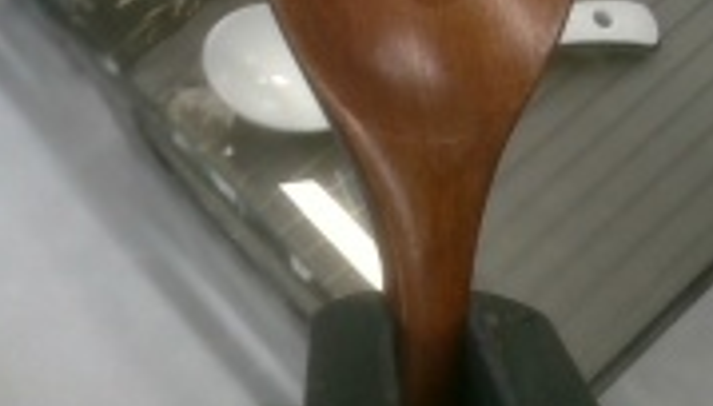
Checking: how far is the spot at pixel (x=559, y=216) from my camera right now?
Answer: Around 25.1 cm.
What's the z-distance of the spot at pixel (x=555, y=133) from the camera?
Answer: Around 26.1 cm.
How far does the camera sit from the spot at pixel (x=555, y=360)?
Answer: Around 8.4 cm.
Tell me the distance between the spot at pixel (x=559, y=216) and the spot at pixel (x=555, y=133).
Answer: Around 2.7 cm.
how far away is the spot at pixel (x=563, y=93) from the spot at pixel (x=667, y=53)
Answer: Around 3.5 cm.
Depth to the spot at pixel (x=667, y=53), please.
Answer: Around 27.1 cm.
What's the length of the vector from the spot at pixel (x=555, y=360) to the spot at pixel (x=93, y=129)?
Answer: Around 21.4 cm.
